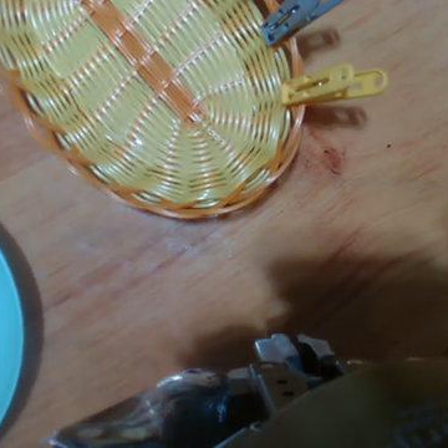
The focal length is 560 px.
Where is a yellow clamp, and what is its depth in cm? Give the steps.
Pixel: (332, 85)
Edges: (282, 90), (386, 76)
Apparent size = √((386 - 282)² + (90 - 76)²) = 105 px
Actual size ≈ 5.5 cm
Depth = focal length × actual size / apparent size = 560 × 5.5 / 105 = 29.3 cm
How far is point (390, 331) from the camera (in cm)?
35.0
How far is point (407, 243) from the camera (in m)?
0.35
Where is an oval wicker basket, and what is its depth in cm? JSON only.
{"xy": [140, 80], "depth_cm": 33.7}
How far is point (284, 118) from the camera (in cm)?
31.6
